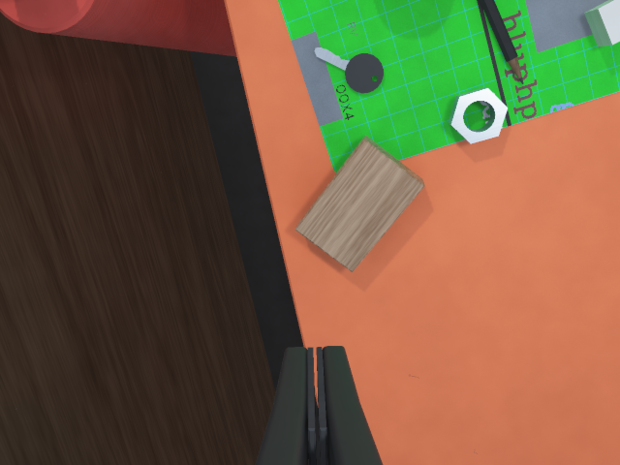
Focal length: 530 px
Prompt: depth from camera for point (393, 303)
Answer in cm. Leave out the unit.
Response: 41.7

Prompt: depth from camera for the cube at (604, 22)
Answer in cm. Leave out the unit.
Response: 32.2

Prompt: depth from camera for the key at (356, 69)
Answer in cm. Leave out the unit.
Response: 36.7

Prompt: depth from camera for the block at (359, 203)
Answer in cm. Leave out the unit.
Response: 37.0

